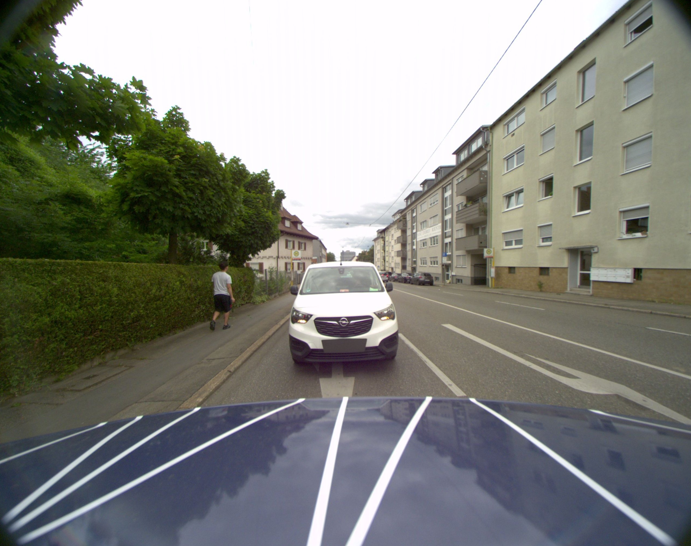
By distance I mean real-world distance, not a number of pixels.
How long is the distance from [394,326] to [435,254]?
31514 mm

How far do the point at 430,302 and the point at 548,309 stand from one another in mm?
4677

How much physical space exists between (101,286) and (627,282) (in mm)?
17907

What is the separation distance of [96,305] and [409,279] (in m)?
30.5

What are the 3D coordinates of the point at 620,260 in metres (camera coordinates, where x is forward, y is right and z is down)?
(11.33, 12.66, -0.59)

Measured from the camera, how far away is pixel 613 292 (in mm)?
11647

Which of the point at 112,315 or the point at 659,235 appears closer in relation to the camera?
the point at 112,315

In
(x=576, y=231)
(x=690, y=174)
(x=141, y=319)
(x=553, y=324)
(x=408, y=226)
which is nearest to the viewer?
(x=141, y=319)

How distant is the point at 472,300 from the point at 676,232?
25.0 ft

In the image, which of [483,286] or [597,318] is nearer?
[597,318]

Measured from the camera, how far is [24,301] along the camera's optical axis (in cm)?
293

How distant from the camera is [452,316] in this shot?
8531mm

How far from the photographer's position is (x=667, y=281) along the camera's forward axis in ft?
32.0

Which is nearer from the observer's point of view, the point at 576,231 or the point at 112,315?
the point at 112,315

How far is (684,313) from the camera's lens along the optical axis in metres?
8.49

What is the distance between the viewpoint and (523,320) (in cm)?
774

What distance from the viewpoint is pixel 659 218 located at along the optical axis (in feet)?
32.5

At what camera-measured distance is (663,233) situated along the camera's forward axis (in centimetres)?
979

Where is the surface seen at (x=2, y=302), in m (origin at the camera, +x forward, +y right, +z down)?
(2.73, -3.79, 0.33)

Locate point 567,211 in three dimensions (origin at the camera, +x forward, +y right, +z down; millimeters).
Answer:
(13898, 12528, -3464)

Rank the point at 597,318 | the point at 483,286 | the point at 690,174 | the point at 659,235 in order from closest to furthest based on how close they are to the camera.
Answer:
the point at 597,318, the point at 690,174, the point at 659,235, the point at 483,286

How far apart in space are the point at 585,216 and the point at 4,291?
64.0ft

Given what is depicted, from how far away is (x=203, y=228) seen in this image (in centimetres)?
590
